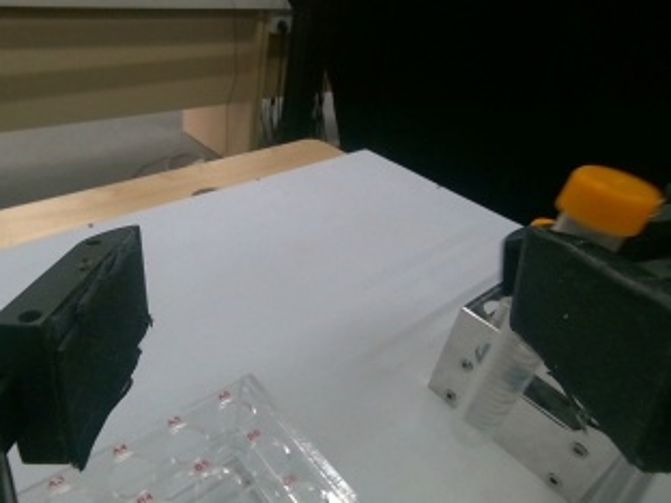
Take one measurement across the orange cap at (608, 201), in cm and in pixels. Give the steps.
True size: about 1.7 cm
Edges: (597, 228), (621, 172)
Size in pixels = sqrt((621 - 597)^2 + (228 - 172)^2) = 61 px
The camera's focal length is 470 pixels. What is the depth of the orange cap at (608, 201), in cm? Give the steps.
Distance = focal length * true size / size in pixels = 470 * 1.7 / 61 = 13.1 cm
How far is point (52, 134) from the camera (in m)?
2.25
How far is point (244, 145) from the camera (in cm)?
196.3
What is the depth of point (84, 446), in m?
0.08
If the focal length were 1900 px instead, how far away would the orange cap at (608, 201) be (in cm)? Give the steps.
Distance = focal length * true size / size in pixels = 1900 * 1.7 / 61 = 53.0 cm
